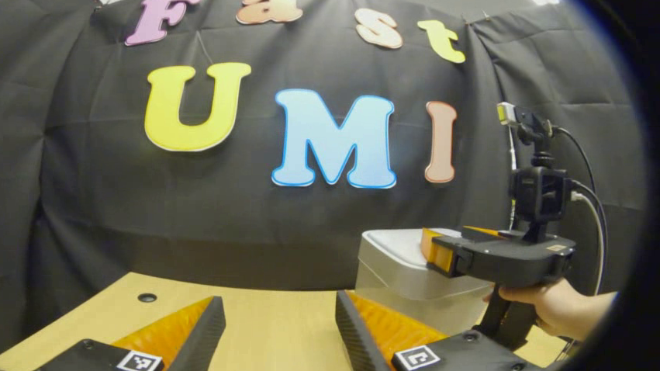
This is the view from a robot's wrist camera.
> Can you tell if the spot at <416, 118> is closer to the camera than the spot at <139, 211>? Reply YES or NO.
NO.
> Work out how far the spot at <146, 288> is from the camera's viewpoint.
55.0 centimetres.
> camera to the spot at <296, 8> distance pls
73.9 centimetres.
